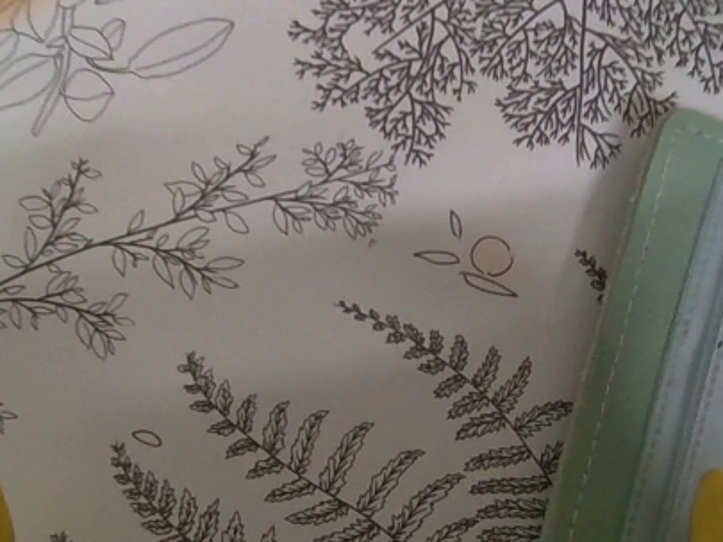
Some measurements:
> Would you say the sage-green card holder at 616,428 is less than 20 millimetres from the gripper's fingertips?
no
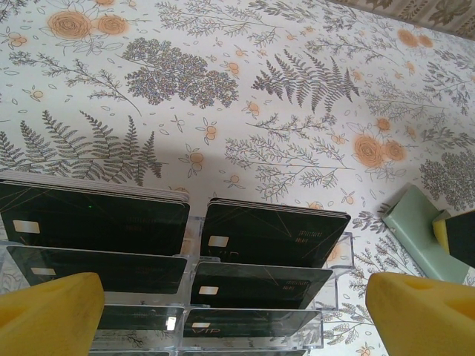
> Would you say the credit cards at 274,233 is less than 45 millimetres from the gripper's fingertips?
no
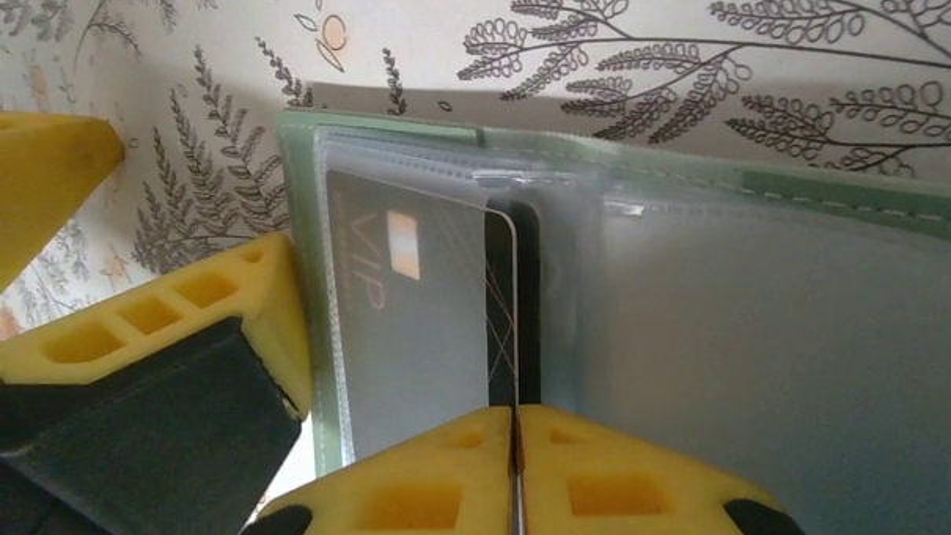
> Would you say the card holder at 882,206 is less than 30 millimetres from the gripper's fingertips?
no
